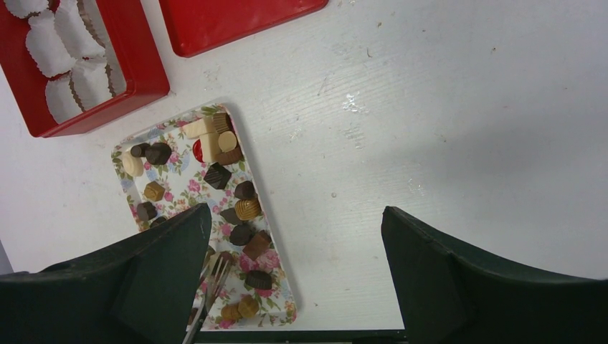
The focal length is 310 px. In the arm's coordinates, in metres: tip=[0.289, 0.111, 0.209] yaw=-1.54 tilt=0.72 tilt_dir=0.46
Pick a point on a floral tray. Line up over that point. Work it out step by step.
Floral tray: pixel (276, 287)
Spot straight below the gripper: (362, 148)
Error right in the image ≈ -0.104 m
Error up in the image ≈ -0.189 m
Image right, in the arm's axes = (cos(yaw), sin(yaw)) = (cos(-1.54), sin(-1.54)) = (0.031, -1.000)
Image up, in the arm's axes = (-sin(yaw), cos(yaw)) = (1.000, 0.031)
Move = error right · image right + error up · image up = -0.104 · (0.031, -1.000) + (-0.189) · (1.000, 0.031) = (-0.192, 0.098) m
Target = tip + move = (0.289, 0.111) + (-0.192, 0.098) = (0.097, 0.209) m
Distance to move = √((-0.192)² + 0.098²) = 0.216 m
Lined up already (within 0.02 m)? 0.216 ≥ 0.02, so no
